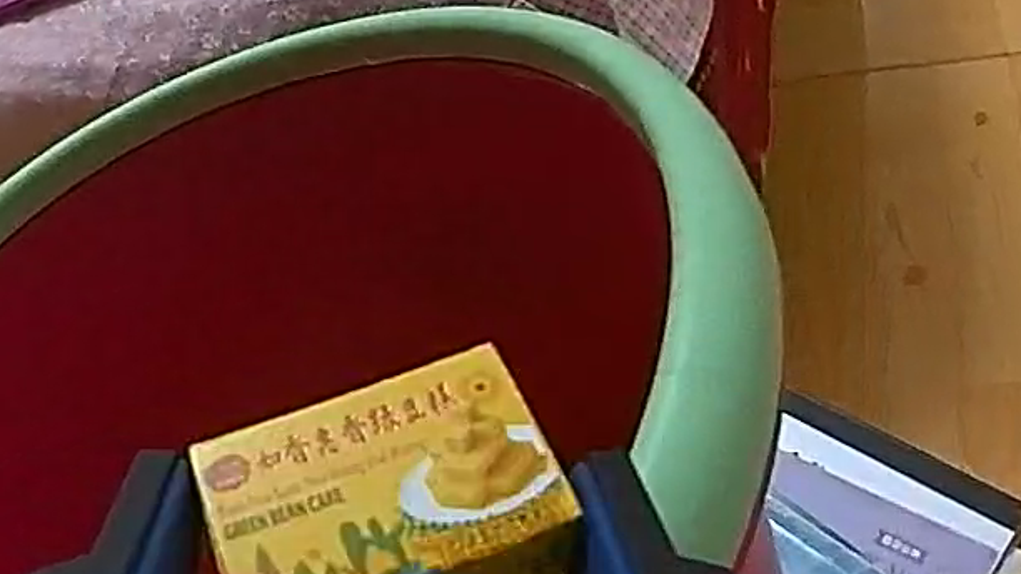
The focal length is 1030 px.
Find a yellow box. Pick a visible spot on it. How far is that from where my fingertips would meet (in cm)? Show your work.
Where the fingertips would meet: pixel (387, 503), depth: about 12.9 cm
Yellow box: pixel (387, 509), depth: about 11.0 cm
Forward = object depth - fingertip depth = 11.0 - 12.9 = -1.9 cm
Right of the fingertips: about 0.0 cm
Down from the fingertips: about -0.5 cm
Total distance = sqrt(forward^2 + right^2 + down^2) = sqrt((-1.9)^2 + 0.0^2 + (-0.5)^2) = 2.0 cm
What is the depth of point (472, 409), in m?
0.116
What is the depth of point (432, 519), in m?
0.109
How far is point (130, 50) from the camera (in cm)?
70.7
